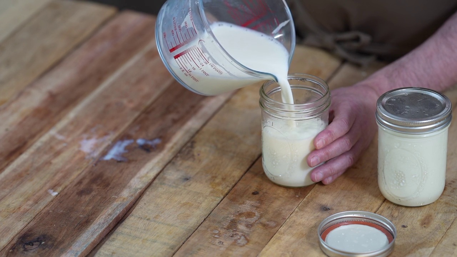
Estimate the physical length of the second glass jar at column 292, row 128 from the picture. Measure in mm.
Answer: 133 millimeters
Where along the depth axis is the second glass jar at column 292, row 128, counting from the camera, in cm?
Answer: 100.9 centimeters
